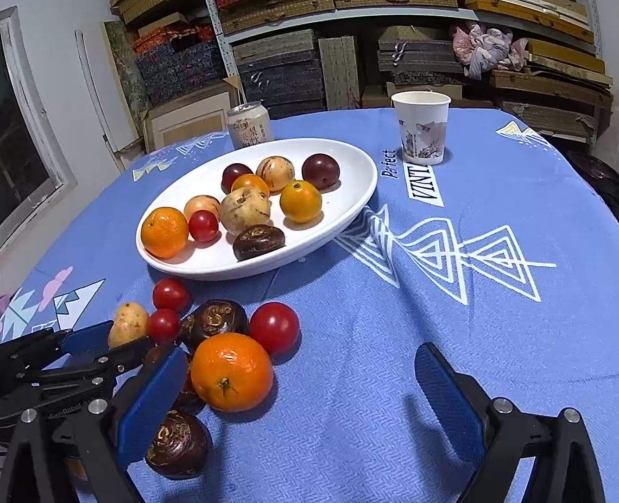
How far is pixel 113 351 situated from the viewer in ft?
0.478

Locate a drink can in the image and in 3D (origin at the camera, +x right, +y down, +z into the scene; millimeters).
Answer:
[249, 124], at (-83, -181, 373)

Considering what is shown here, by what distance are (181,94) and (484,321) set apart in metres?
1.718

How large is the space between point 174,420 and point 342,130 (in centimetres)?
46.2

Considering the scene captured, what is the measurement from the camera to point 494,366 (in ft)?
0.428

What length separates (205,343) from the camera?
14.0 cm

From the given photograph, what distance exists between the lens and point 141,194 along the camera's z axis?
44.1 centimetres

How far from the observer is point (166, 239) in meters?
0.231

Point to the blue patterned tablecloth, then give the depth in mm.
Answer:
(463, 321), 159 mm

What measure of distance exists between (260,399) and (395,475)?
82 mm

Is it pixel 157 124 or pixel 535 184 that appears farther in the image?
pixel 157 124

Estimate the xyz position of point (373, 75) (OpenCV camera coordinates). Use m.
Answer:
(0.316, -0.865, 1.190)

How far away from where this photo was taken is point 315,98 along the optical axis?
4.027 ft

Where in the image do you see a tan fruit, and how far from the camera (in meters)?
[128, 323], 0.175 meters

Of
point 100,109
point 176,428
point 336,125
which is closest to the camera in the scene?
point 176,428

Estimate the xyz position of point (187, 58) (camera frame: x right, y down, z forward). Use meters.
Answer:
(-0.644, -1.055, 1.185)

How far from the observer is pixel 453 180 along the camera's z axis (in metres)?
0.291

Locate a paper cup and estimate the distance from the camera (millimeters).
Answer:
(422, 127), 293 millimeters

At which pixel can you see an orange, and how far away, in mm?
(232, 377), 127 mm

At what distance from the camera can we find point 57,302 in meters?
0.263

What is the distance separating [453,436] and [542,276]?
0.172m

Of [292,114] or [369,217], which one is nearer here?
[369,217]

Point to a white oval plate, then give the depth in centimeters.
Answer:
(347,168), 30.7 centimeters
